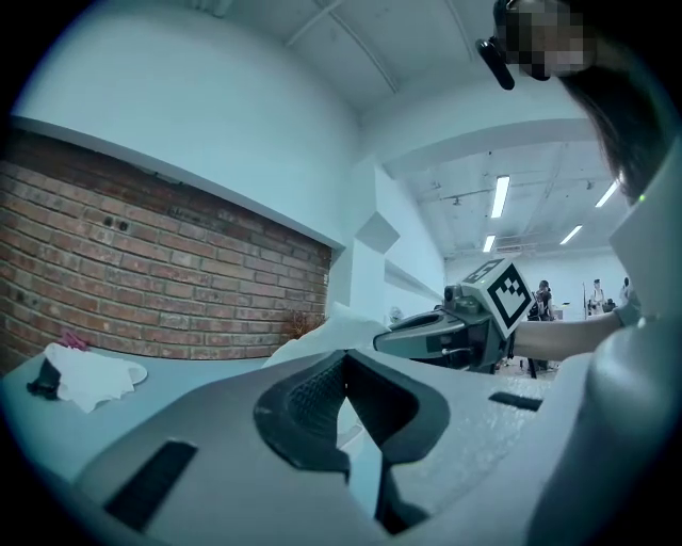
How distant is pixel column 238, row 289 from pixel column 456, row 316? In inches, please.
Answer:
30.0 inches
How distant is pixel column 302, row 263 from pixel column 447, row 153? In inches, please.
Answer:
51.8 inches
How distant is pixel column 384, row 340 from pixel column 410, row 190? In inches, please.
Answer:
120.2 inches
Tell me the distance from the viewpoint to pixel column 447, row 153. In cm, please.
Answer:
90.9 centimeters
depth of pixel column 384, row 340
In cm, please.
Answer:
17.2 centimeters
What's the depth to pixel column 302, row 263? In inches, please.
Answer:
36.2 inches
